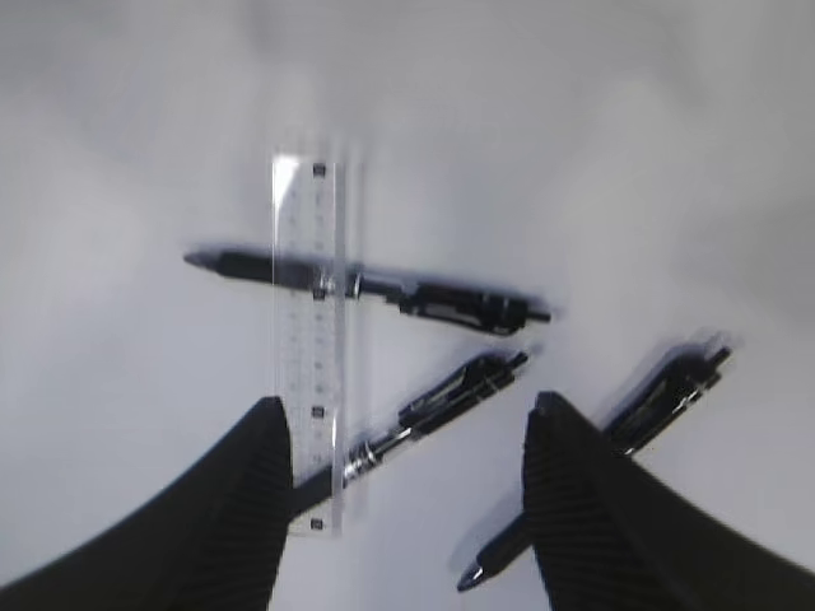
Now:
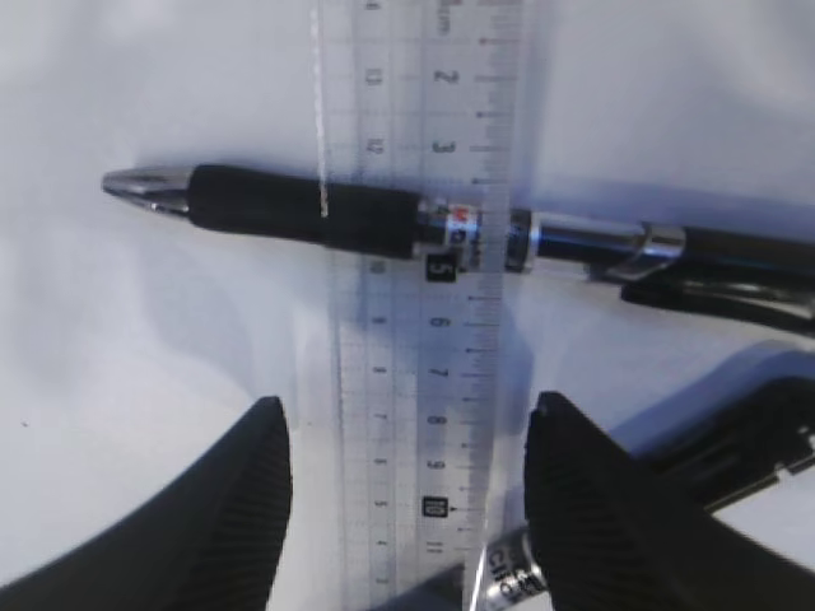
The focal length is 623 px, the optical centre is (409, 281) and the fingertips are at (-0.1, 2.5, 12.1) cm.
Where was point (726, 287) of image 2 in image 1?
[441, 307]
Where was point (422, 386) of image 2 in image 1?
[311, 347]
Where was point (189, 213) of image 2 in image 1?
[218, 271]
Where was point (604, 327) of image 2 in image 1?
[397, 325]
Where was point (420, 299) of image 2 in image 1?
[310, 307]
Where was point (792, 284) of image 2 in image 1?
[467, 305]
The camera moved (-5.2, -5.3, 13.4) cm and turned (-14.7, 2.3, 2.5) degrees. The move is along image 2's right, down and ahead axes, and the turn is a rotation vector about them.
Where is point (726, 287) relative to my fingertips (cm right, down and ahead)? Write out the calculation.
In image 1: (441, 307)
Lens distortion: small
With the camera's turn undone = (441, 307) rotated by (14.7, -2.3, -2.5) degrees = (414, 144)
Parallax in x = 414 - 726 = -312 px
Pixels from centre = 414 - 409 = 5 px
Depth = (focal length * move right - pixels from centre * move ahead) / parallax = (623 * (-5.2) - 5 * 13.4) / (-312) = (-3239.6 - 67) / (-312) = -3306.6 / (-312) = 10.6 cm
Right of the camera = (x - centre x) * depth / focal length = (726 - 409) * 10.6 / 623 = 5.4 cm
Down from the camera = (y - centre y) * depth / focal length = (287 - 281) * 10.6 / 623 = 0.1 cm
Offset = (right, down, depth) - fingertips = (5.4, 0.1, 10.6) - (-0.1, 2.5, 12.1) = (5.5, -2.4, -1.5) cm
Would the fingertips close on that exact spot? no
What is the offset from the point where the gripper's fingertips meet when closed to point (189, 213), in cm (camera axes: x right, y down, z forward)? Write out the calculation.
In image 1: (218, 271)
Lens distortion: small
With the camera's turn undone = (218, 271) rotated by (14.7, -2.3, -2.5) degrees = (179, 115)
Parallax in y = 115 - 213 = -98 px
Pixels from centre = 115 - 281 = -166 px
Depth = (focal length * move down - pixels from centre * move ahead) / parallax = (623 * (-5.3) - (-166) * 13.4) / (-98) = (-3301.9 - (-2224.4)) / (-98) = -1077.5 / (-98) = 11.0 cm
Right of the camera = (x - centre x) * depth / focal length = (189 - 409) * 11.0 / 623 = -3.9 cm
Down from the camera = (y - centre y) * depth / focal length = (213 - 281) * 11.0 / 623 = -1.2 cm
Offset = (right, down, depth) - fingertips = (-3.9, -1.2, 11.0) - (-0.1, 2.5, 12.1) = (-3.8, -3.7, -1.1) cm
Would the fingertips close on that exact spot? no
